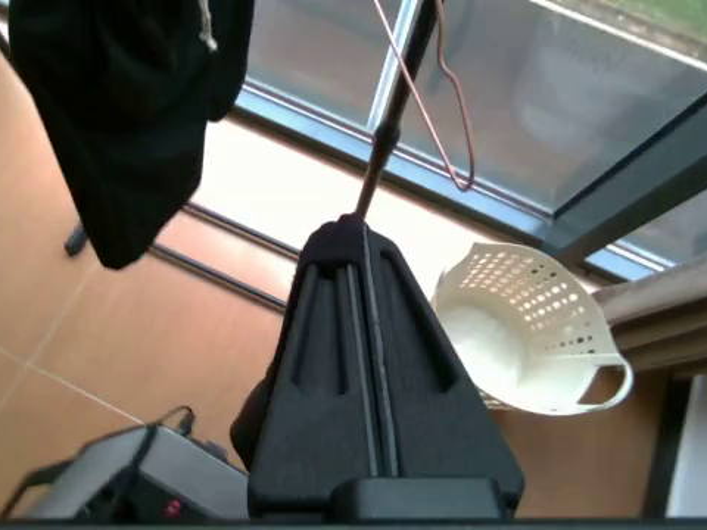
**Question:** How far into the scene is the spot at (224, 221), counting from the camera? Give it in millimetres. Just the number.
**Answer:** 1410

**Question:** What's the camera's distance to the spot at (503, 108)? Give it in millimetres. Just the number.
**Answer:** 1191

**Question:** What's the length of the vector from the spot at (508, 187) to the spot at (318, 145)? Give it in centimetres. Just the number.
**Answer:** 60.0

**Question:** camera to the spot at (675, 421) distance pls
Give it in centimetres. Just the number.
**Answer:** 131.1

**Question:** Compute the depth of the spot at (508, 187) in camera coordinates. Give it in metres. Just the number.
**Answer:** 1.468

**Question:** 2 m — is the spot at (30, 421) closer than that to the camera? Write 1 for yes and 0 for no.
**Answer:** 1

